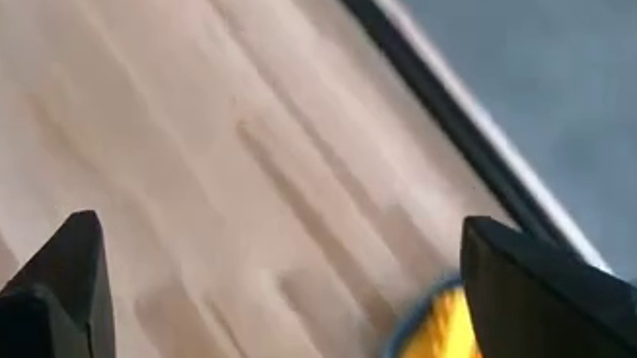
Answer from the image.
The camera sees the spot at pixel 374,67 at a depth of 52.6 centimeters.
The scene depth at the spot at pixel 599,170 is 158.2 centimeters.
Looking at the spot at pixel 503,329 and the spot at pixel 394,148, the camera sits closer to the spot at pixel 503,329.
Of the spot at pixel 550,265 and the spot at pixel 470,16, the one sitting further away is the spot at pixel 470,16.
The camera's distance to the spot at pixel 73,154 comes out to 45.7 centimeters.
